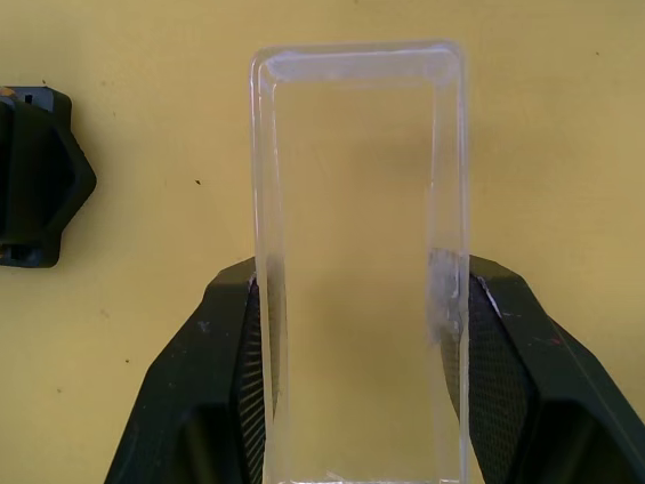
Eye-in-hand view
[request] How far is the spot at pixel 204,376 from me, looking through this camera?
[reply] 6.3 cm
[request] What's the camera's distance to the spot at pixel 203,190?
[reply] 11.8 cm
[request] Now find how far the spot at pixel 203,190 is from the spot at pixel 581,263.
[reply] 9.7 cm
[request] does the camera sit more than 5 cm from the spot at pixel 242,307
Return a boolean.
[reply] true
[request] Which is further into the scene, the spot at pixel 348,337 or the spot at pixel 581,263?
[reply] the spot at pixel 581,263
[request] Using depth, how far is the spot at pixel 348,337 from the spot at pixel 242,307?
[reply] 2.2 cm
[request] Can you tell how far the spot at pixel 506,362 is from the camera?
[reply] 6.7 cm
